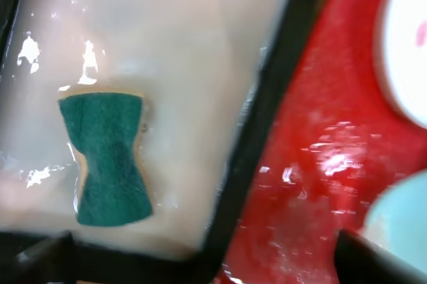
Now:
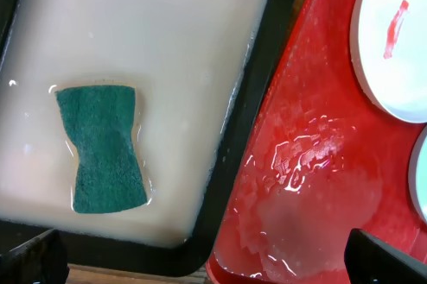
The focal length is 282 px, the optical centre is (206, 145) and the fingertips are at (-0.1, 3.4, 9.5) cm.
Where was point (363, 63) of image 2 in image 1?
[389, 67]
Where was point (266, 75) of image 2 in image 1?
[283, 81]
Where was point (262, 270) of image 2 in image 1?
out of view
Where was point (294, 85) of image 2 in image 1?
[312, 90]
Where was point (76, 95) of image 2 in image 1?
[79, 104]
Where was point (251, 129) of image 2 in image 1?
[265, 139]
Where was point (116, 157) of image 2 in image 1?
[120, 169]
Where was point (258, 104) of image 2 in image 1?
[274, 113]
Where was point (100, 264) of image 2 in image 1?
[103, 281]
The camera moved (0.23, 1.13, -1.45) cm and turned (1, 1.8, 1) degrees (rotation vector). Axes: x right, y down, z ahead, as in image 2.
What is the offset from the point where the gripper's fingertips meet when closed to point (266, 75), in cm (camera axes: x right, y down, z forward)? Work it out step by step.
In image 1: (283, 81)
Lens distortion: small
Without the rotation = (283, 81) rotated by (-1, -1.8, -1) degrees = (272, 85)
Disparity in y = 85 - 75 = 10 px
Pixels from centre = 85 - 145 = -60 px
Depth = (focal length · move down - pixels from centre · move ahead) / disparity = (282 · 1.13 - (-60) · (-1.45)) / 10 = (318.66 - 87) / 10 = 231.66 / 10 = 23.2 cm
Right of the camera = (x - centre x) · depth / focal length = (266 - 206) · 23.2 / 282 = 4.9 cm
Down from the camera = (y - centre y) · depth / focal length = (75 - 145) · 23.2 / 282 = -5.8 cm
Offset = (right, down, depth) - fingertips = (4.9, -5.8, 23.2) - (-0.1, 3.4, 9.5) = (5.0, -9.2, 13.7) cm
If I closed now, would that point be between the fingertips? no
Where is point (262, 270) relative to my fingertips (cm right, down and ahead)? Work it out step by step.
In image 1: out of view, so can't triangulate
Estimated depth ≈ 28.4 cm
Right of the camera = (x - centre x) · depth / focal length = (262 - 206) · 28.4 / 282 = 5.6 cm
Down from the camera = (y - centre y) · depth / focal length = (270 - 145) · 28.4 / 282 = 12.6 cm
Offset = (right, down, depth) - fingertips = (5.6, 12.6, 28.4) - (-0.1, 3.4, 9.5) = (5.7, 9.2, 18.9) cm
If I closed now, would that point be between the fingertips? no
